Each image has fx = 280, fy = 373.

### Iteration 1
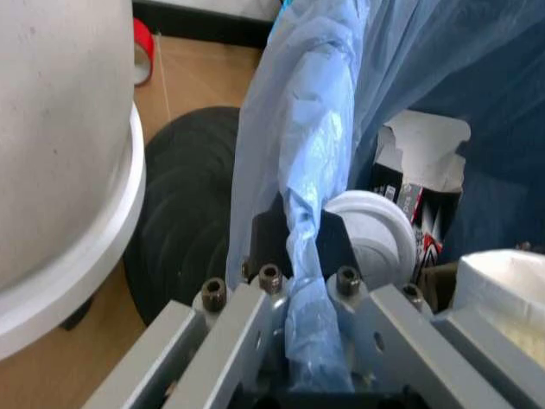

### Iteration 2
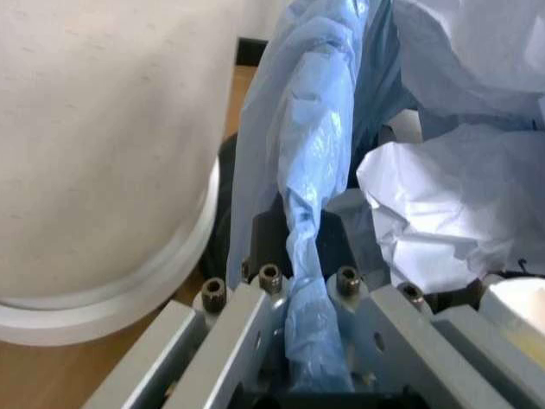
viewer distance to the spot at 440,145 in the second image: 19.5 cm
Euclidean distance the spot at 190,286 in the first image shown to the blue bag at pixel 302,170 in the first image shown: 32.7 cm
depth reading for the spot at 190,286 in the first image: 39.7 cm
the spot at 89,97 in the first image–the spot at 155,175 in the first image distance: 25.1 cm
